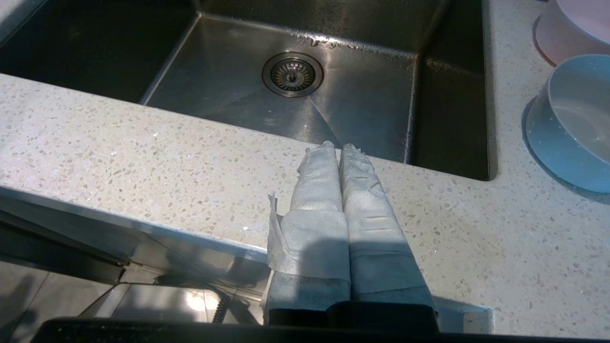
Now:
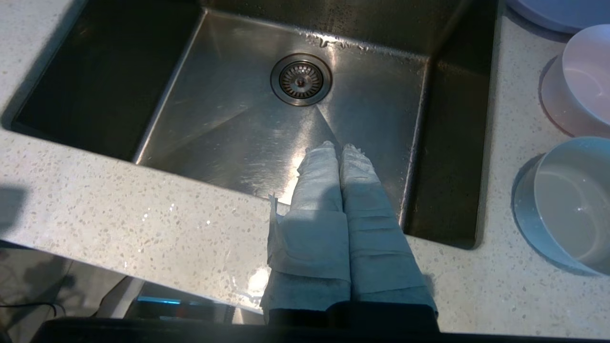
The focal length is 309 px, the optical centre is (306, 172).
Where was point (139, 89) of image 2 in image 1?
[126, 72]
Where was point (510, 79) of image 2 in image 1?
[503, 31]
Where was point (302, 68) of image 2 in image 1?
[294, 65]
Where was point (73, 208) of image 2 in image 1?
[34, 139]
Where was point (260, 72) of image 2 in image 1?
[252, 67]
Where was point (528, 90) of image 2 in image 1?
[523, 40]
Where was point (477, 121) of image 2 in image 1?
[474, 75]
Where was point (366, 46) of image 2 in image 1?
[356, 45]
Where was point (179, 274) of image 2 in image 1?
[151, 206]
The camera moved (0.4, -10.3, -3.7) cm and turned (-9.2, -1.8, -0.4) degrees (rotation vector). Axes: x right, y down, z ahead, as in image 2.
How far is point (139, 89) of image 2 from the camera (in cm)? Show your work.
Match in image 1: (126, 72)
Lens distortion: small
With the camera's turn undone = (126, 72) rotated by (9.2, 1.8, 0.4) degrees = (128, 15)
Shift in y = 15 - 89 = -74 px
Pixels from centre = 15 - 172 = -157 px
Depth = (focal length * move down - pixels from centre * move ahead) / shift = (309 * (-10.3) - (-157) * (-3.7)) / (-74) = (-3182.7 - 580.9) / (-74) = -3763.6 / (-74) = 50.9 cm
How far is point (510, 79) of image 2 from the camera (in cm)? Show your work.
Match in image 1: (503, 31)
Lens distortion: small
With the camera's turn undone = (503, 31) rotated by (9.2, 1.8, 0.4) degrees = (538, -37)
Shift in y = -37 - 79 = -116 px
Pixels from centre = -37 - 172 = -209 px
Depth = (focal length * move down - pixels from centre * move ahead) / shift = (309 * (-10.3) - (-209) * (-3.7)) / (-116) = (-3182.7 - 773.3) / (-116) = -3956 / (-116) = 34.1 cm
